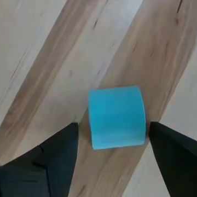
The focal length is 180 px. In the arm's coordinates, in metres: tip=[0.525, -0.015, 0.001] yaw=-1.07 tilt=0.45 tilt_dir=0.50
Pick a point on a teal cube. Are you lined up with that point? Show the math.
Teal cube: at (117, 117)
Where the gripper would land: (117, 129)
Offset right in the picture ≈ -0.001 m
Offset up in the picture ≈ 0.007 m
Picture right, in the arm's axes = (cos(yaw), sin(yaw)) = (cos(-1.07), sin(-1.07)) = (0.480, -0.877)
Picture up, in the arm's axes = (-sin(yaw), cos(yaw)) = (0.877, 0.480)
Move = offset right × picture right + offset up × picture up = -0.001 × (0.480, -0.877) + 0.007 × (0.877, 0.480) = (0.006, 0.004) m
Goal = tip + move = (0.525, -0.015) + (0.006, 0.004) = (0.531, -0.011) m
Distance to move = √(0.006² + 0.004²) = 0.007 m
Lined up (within 0.02 m)? 0.007 < 0.02, so yes
